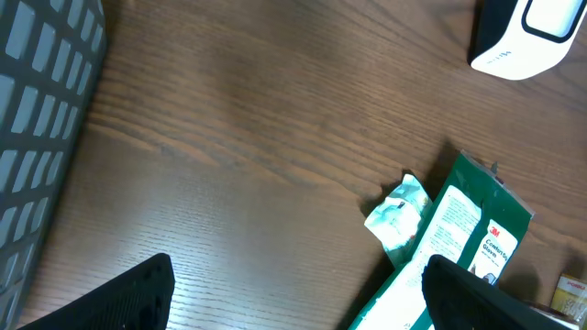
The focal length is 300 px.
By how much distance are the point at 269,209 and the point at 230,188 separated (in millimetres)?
46

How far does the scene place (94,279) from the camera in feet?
0.911

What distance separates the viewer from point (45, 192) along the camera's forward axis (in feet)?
0.732

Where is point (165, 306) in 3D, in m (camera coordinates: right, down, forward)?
(-0.042, 0.047, 0.097)

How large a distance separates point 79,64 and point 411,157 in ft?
1.100

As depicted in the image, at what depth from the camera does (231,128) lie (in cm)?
30.8

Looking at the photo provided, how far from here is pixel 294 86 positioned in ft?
1.063

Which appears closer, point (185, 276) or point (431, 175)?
point (185, 276)

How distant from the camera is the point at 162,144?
0.960 ft

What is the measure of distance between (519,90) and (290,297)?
40.0 centimetres

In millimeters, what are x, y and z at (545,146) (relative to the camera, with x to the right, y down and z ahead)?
(346, -26, 406)

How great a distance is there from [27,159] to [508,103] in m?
0.502

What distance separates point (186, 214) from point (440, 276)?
0.852ft

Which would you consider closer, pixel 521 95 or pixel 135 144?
pixel 135 144

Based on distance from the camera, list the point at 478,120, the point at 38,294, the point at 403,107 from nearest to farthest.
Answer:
1. the point at 38,294
2. the point at 403,107
3. the point at 478,120

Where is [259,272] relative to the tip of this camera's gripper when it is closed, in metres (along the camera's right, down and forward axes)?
(-0.036, 0.079, 0.218)

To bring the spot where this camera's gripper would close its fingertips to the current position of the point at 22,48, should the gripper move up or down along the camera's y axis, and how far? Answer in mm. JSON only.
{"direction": "up", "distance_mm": 93}

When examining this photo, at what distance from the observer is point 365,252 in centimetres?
34.2

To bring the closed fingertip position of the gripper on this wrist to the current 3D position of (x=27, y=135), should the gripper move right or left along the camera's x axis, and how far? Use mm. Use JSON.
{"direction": "left", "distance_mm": 156}

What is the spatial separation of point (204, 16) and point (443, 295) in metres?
0.318

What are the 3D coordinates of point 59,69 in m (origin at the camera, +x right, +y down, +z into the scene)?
(-0.150, -0.061, 0.188)

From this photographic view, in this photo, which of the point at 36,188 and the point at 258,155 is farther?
the point at 258,155

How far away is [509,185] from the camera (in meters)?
0.391

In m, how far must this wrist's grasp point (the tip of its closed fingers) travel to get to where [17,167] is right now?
0.183

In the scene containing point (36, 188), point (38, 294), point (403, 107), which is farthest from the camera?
point (403, 107)

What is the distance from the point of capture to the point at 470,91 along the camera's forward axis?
0.378m

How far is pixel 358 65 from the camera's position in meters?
0.342
